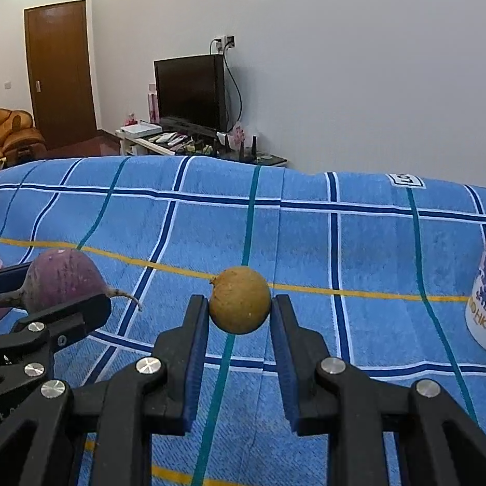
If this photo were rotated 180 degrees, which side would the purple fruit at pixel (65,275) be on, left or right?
right
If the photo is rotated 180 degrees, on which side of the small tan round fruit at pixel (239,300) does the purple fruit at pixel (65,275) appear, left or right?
right
